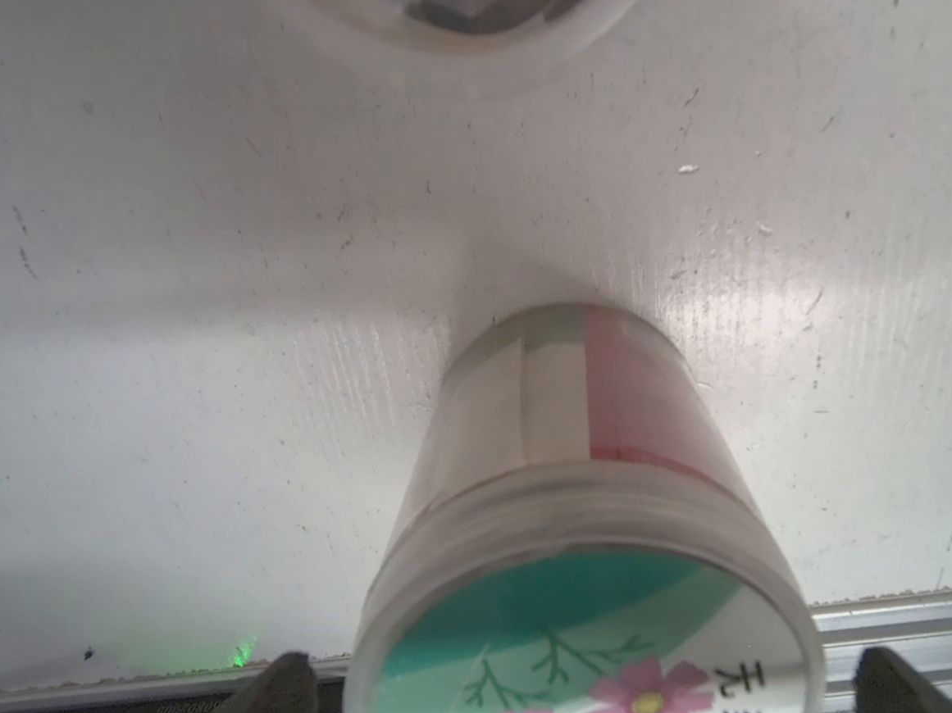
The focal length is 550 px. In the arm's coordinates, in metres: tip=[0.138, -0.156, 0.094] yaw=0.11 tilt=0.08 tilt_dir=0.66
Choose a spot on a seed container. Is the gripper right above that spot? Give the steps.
Seed container: at (582, 590)
Going straight down, the gripper lands at: (554, 658)
Gap right in the picture ≈ 0.004 m
Gap up in the picture ≈ 0.020 m
Picture right, in the arm's axes = (cos(yaw), sin(yaw)) = (cos(0.11), sin(0.11)) = (0.994, 0.110)
Picture up, in the arm's axes = (-sin(yaw), cos(yaw)) = (-0.110, 0.994)
Move = gap right * picture right + gap up * picture up = 0.004 * (0.994, 0.110) + 0.020 * (-0.110, 0.994) = (0.002, 0.020) m
Target = tip + move = (0.138, -0.156) + (0.002, 0.020) = (0.140, -0.136) m
Distance to move = sqrt(0.002^2 + 0.020^2) = 0.02010 m
Lined up (within 0.02 m)? 0.02010 >= 0.02, so no
